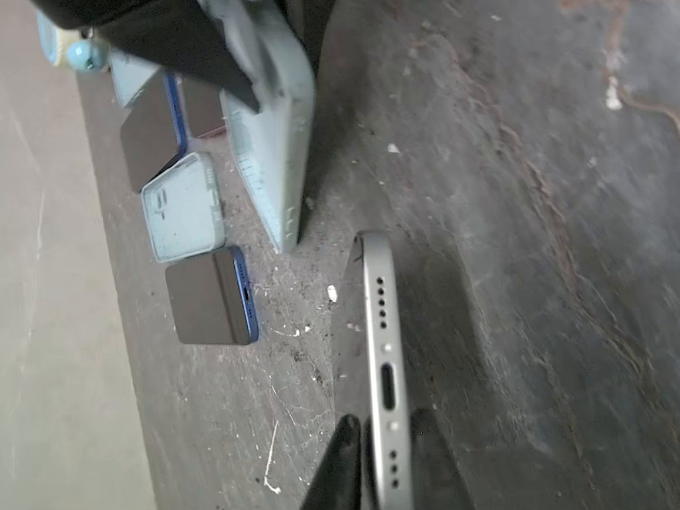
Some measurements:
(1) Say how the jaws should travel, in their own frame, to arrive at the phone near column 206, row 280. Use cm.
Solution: Left: 14.6 cm, then down: 10.8 cm, then forward: 21.2 cm
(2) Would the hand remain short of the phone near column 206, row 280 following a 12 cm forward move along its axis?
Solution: Yes
